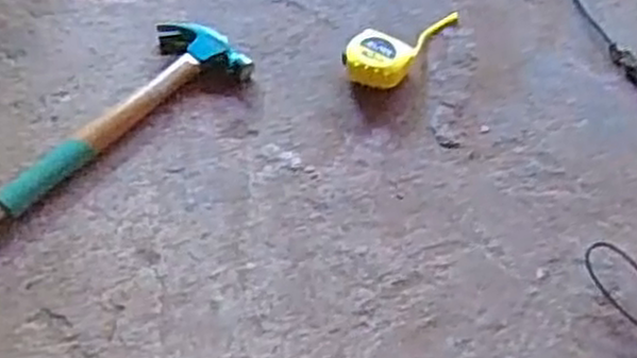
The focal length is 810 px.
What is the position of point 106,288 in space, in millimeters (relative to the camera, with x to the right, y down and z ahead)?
(-181, 93, 712)

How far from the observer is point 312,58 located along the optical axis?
33.47 inches

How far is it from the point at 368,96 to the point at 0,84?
0.37 metres

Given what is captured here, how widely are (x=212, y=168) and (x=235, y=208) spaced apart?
49 mm

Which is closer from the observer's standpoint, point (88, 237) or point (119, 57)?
point (88, 237)

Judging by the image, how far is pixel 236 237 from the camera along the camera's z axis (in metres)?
0.74

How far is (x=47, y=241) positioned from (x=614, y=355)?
1.637 feet

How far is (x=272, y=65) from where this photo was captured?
0.85m

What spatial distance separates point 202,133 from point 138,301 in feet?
0.58

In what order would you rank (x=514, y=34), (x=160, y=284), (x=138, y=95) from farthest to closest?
(x=514, y=34)
(x=138, y=95)
(x=160, y=284)

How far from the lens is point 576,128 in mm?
805

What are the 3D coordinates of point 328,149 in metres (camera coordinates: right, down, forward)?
(0.010, -0.030, 0.797)

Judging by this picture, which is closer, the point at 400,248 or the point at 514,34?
the point at 400,248

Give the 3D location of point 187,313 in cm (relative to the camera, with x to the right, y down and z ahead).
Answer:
(-11.1, 11.4, 70.5)

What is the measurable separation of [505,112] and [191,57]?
322 mm

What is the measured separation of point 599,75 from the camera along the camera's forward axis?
0.84 metres

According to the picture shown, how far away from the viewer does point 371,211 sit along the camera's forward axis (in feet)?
2.50

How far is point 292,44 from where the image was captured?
86.0 cm

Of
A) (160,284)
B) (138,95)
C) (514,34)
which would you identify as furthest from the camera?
(514,34)

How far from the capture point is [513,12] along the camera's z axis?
0.89 meters

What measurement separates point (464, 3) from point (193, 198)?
0.37m

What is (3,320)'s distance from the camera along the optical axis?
2.297 ft

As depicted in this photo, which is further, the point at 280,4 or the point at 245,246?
the point at 280,4
